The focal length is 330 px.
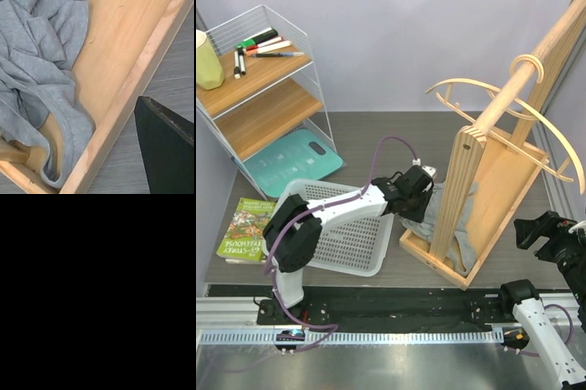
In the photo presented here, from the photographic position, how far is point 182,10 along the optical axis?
17.30 inches

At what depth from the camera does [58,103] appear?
0.442 m

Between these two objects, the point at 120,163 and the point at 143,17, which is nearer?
the point at 120,163

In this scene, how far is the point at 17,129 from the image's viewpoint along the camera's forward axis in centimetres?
44.4

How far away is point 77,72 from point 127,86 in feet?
0.326

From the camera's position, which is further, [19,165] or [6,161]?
[19,165]

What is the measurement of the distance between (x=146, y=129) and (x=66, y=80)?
0.331m

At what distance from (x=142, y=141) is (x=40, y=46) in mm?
340

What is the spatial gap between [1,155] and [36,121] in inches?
3.32

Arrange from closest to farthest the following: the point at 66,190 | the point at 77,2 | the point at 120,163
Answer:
the point at 66,190 < the point at 120,163 < the point at 77,2

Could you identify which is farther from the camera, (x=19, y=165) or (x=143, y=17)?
(x=143, y=17)

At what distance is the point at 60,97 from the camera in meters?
0.442

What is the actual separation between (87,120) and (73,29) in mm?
139

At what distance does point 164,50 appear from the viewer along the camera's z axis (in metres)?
0.459

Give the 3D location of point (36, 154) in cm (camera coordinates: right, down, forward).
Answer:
(-8.8, 8.2, 47.5)

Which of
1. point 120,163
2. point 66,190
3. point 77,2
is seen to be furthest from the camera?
point 77,2

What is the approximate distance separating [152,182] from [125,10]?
40.2 cm

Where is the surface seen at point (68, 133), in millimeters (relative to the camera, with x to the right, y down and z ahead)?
(-39, 49, 450)

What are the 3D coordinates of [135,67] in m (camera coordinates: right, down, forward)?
(0.048, -0.038, 0.423)

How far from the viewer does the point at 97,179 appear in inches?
17.90

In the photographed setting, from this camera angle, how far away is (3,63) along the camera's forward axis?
440 millimetres

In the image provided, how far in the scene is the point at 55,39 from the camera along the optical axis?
0.462 m

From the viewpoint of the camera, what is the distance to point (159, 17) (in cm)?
48.0
